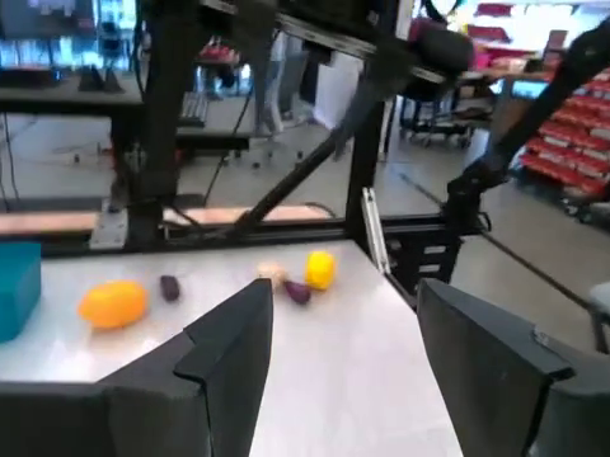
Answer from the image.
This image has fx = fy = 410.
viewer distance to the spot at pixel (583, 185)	3.49 m
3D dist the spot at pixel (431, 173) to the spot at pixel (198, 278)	3.40 m
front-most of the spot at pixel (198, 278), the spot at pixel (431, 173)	The spot at pixel (198, 278)
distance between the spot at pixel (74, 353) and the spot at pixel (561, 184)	4.20 m
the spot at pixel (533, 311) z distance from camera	2.01 m
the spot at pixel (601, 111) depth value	3.44 m
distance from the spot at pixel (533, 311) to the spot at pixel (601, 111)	2.43 m
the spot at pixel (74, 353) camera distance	0.45 m
